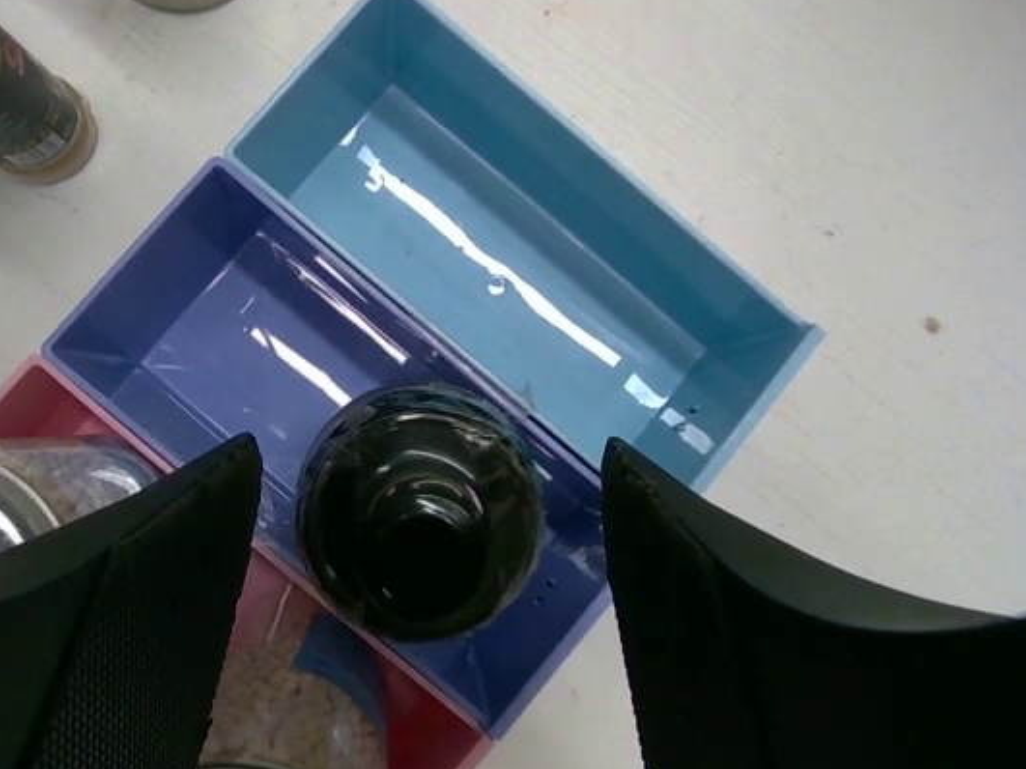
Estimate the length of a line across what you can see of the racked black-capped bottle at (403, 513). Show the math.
True span ≈ 5.7 cm
Endpoints: (298, 513), (543, 513)
Span in the image = 543 - 298 = 245 px
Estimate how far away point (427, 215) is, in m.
0.286
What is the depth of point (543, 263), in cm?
28.8
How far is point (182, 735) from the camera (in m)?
0.109
